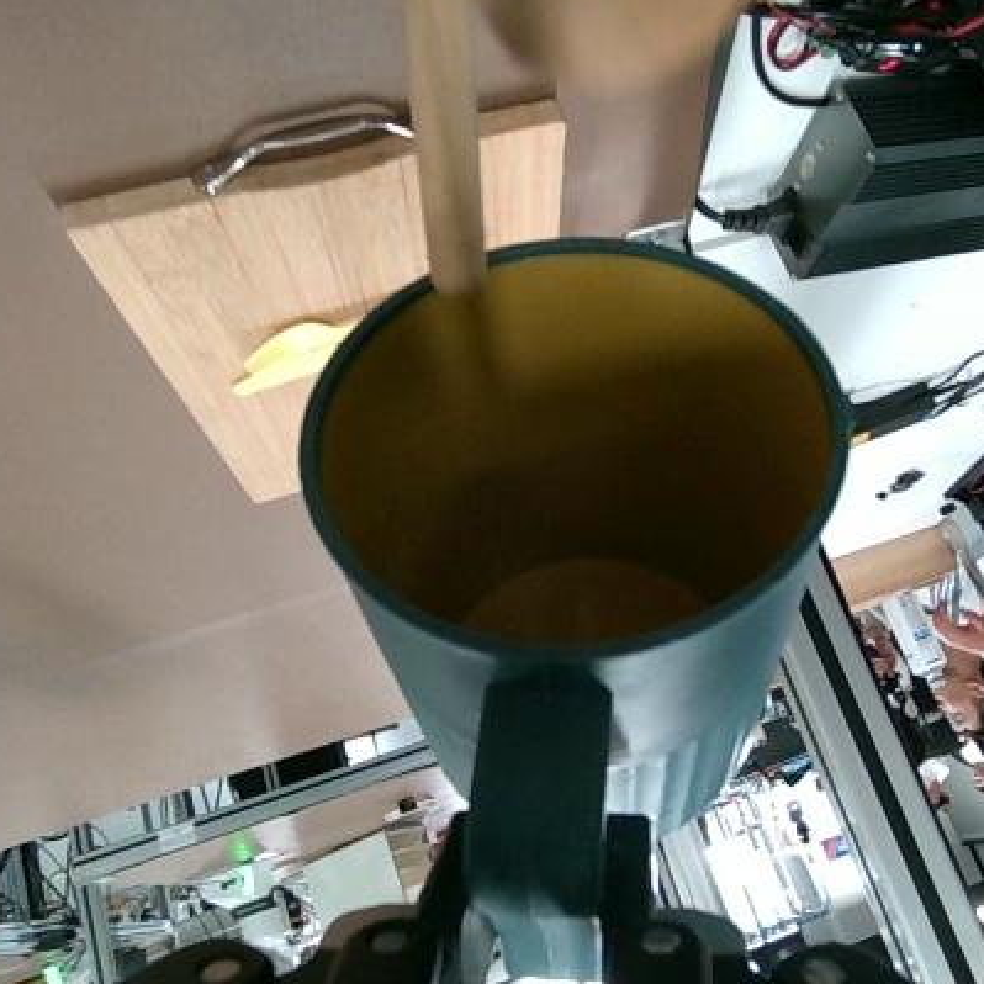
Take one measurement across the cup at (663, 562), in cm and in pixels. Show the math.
Actual size ≈ 7.1 cm
Edges: (396, 675), (838, 489)
Size in the image = sqrt((838 - 396)^2 + (675 - 489)^2) = 480 px
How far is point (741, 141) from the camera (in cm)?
57.6
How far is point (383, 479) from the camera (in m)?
0.18
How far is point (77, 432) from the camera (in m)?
0.60
